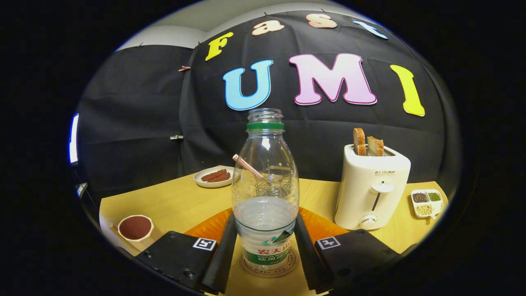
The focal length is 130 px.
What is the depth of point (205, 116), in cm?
84.4
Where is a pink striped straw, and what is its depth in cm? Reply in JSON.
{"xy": [240, 160], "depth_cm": 10.1}
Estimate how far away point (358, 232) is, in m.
0.062
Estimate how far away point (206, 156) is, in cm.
90.9
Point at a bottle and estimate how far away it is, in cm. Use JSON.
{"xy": [265, 196], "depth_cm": 9.2}
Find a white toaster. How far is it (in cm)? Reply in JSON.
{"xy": [375, 175], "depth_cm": 14.2}
